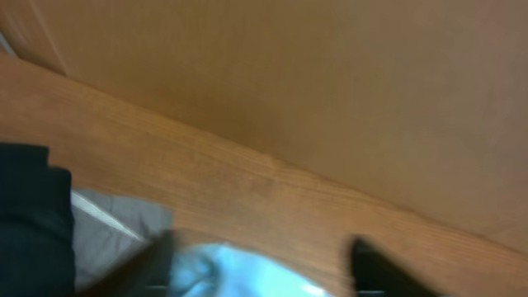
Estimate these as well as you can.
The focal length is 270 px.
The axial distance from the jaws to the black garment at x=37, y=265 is 3.2 in.
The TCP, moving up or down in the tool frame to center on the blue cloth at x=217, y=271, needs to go 8.8 in down.
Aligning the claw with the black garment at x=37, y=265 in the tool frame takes 7.2 in left and 4.2 in down.
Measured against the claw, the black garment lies left.
